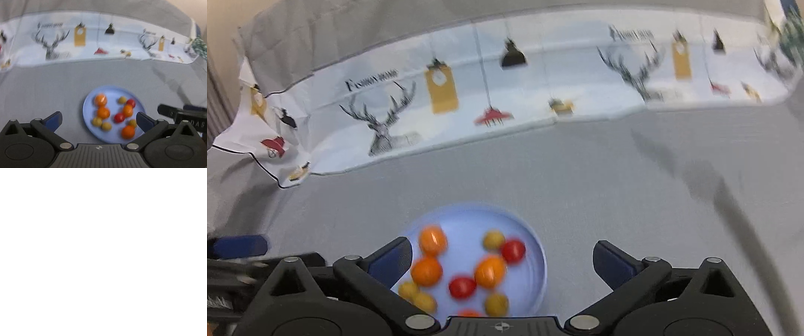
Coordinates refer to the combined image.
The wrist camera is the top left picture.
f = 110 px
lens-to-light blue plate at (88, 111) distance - 32.0 centimeters
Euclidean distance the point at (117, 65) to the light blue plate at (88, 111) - 28.7 centimeters
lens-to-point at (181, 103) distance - 44.5 centimeters
